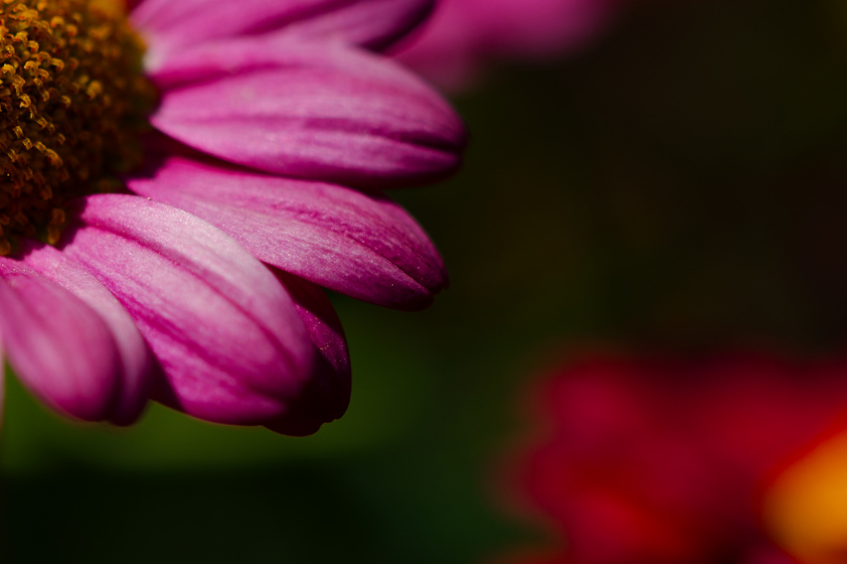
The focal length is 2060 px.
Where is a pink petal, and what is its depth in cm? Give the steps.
Pixel: (308, 230)
Opposite edges: (132, 179), (444, 279)
Apparent size = √((444 − 132)² + (279 − 179)²) = 328 px
True size ≈ 1.5 cm
Depth = focal length × true size ÷ apparent size = 2060 × 1.5 ÷ 328 = 9.4 cm
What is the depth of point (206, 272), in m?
0.091
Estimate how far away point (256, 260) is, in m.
0.092
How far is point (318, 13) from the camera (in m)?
0.105
